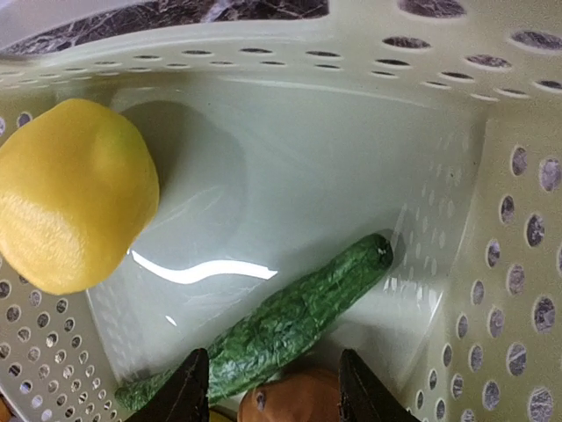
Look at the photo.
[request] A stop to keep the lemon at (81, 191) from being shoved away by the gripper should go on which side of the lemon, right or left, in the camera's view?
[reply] Left.
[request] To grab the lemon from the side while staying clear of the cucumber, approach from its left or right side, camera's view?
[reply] Left.
